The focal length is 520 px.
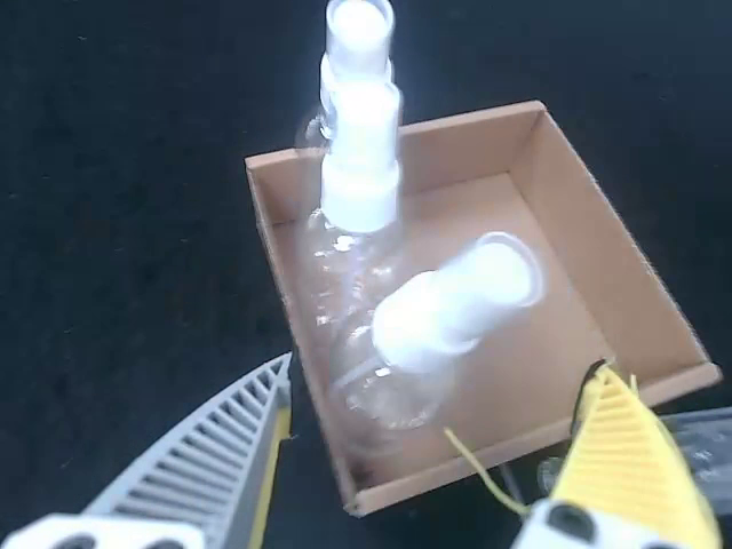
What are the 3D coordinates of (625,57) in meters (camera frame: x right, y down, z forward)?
(0.191, -0.147, 0.365)

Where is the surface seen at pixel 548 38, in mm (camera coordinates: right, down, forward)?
(137, -161, 366)

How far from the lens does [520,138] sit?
290mm

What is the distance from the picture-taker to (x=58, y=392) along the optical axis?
0.763 ft

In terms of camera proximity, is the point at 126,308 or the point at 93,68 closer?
the point at 126,308

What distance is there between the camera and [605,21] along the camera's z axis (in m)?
0.382

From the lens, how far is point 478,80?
34.1 centimetres

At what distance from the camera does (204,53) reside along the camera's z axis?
0.329m

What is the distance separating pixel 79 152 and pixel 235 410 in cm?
24.3

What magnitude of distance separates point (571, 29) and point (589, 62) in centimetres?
3.3

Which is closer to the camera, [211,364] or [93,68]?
[211,364]

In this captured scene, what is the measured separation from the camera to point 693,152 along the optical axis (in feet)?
1.087

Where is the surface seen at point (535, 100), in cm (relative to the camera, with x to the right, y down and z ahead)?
(11.8, -10.9, 33.8)

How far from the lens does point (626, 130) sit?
33.4 cm

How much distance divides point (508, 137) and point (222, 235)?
164mm

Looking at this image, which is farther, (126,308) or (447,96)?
(447,96)

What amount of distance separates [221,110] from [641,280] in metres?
0.244

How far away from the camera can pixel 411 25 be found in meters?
0.359

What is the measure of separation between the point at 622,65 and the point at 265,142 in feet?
0.833

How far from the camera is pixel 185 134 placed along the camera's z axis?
0.984ft

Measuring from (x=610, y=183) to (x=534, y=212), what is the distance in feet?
0.183
